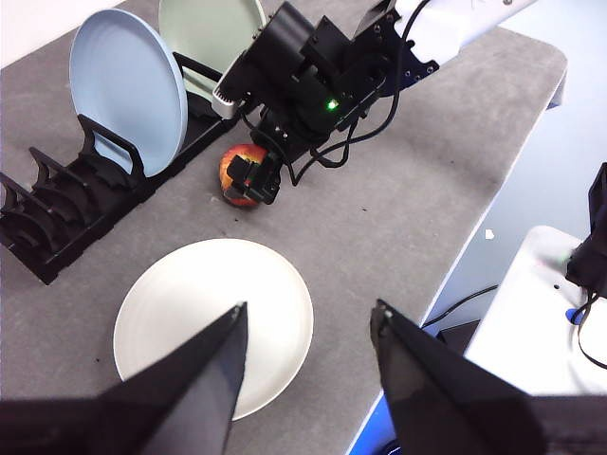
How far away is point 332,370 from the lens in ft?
1.47

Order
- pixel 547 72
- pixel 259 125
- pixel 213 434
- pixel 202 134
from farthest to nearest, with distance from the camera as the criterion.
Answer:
pixel 547 72
pixel 202 134
pixel 259 125
pixel 213 434

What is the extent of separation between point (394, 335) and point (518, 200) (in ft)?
4.66

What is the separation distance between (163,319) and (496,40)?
0.75 metres

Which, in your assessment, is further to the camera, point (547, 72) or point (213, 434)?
point (547, 72)

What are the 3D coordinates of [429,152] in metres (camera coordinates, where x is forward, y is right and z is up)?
(0.628, 0.173, 0.111)

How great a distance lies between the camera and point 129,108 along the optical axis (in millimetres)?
560

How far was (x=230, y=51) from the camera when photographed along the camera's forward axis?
61.7 centimetres

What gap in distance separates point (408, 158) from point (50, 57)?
64.0 cm

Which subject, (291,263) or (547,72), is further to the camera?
(547,72)

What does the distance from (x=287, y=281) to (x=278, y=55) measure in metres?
0.24

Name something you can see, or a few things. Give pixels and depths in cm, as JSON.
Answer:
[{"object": "rack", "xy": [57, 228], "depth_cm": 50.0}, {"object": "apple", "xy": [228, 163], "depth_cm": 52.3}, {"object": "sage-green plate", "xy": [210, 32], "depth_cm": 62.5}]

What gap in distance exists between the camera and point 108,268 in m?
0.51

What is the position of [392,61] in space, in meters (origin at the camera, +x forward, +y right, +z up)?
(0.364, 0.069, 0.141)

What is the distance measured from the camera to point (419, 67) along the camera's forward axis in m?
0.37

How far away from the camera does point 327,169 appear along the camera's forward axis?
0.61 meters

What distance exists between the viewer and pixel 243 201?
21.54 inches

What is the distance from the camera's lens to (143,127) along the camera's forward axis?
554 millimetres
